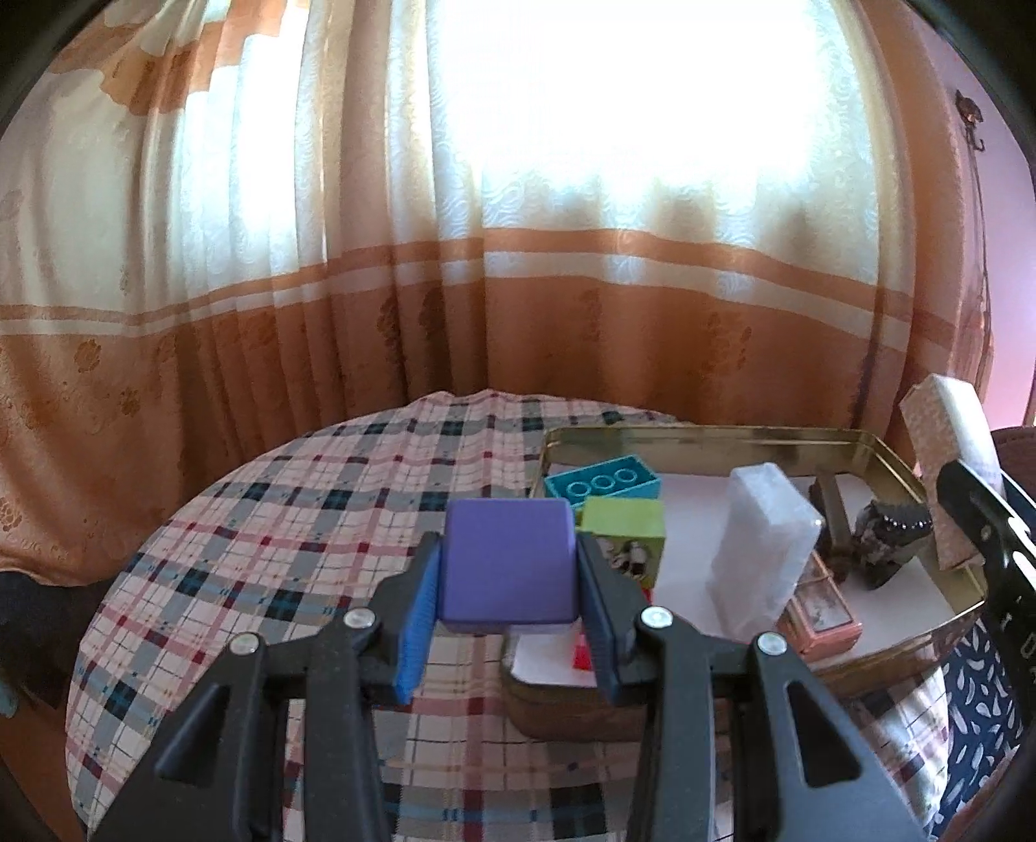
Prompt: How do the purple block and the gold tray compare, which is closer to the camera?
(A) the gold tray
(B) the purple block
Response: B

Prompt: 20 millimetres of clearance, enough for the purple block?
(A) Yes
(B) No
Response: B

